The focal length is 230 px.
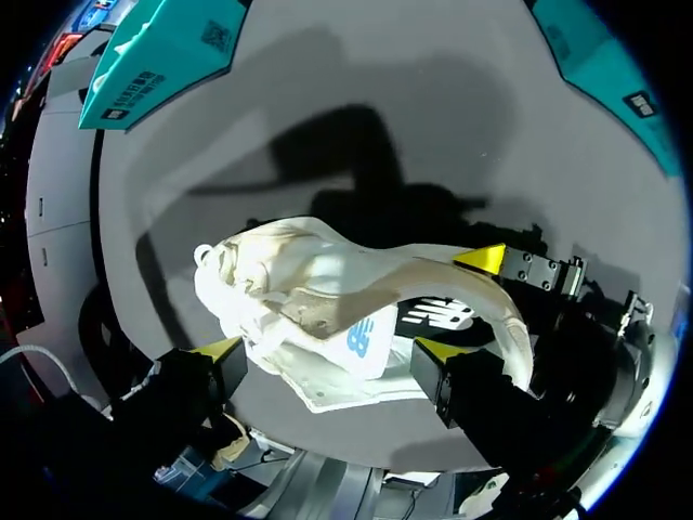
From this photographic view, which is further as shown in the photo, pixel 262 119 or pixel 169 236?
pixel 169 236

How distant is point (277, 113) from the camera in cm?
19.1

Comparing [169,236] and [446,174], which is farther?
[169,236]

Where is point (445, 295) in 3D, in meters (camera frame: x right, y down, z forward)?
(0.055, 0.018, 0.108)

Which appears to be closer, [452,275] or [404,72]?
[452,275]

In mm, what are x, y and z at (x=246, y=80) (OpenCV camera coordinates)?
(-108, -207, 190)

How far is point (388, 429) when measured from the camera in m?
0.25

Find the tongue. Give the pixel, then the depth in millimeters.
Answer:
[310,314], 114 millimeters

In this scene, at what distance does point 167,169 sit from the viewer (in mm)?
254

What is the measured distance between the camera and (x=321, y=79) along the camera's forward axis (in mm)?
171

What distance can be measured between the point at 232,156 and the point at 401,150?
0.18 m

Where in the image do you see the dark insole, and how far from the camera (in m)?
[439,316], 0.153 m

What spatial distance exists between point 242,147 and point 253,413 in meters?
0.42

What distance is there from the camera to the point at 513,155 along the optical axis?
140 mm

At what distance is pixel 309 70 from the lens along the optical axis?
171mm

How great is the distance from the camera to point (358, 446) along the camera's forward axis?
0.28 meters

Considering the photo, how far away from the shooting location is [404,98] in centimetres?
15.7

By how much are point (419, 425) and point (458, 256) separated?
0.24 meters

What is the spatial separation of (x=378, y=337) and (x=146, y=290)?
47.8 cm

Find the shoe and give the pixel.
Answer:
(314, 281)
